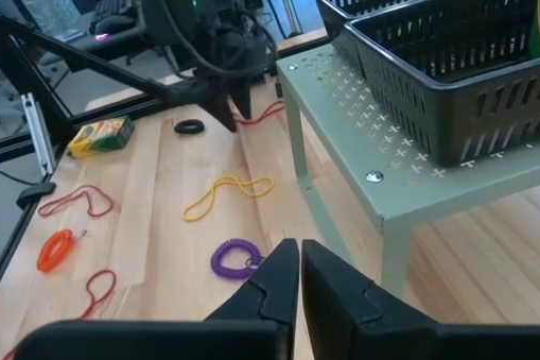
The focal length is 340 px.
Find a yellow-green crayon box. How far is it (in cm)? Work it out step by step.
Location: (102, 137)
Edge pixels: (69, 144), (132, 129)
Size in pixels = √((132 − 69)² + (144 − 129)²) = 65 px
Real size ≈ 11.3 cm
Depth = focal length × real size ÷ size in pixels = 340 × 11.3 ÷ 65 = 59.1 cm
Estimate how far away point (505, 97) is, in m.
0.14
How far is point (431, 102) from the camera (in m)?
0.14
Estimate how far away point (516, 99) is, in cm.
14.1
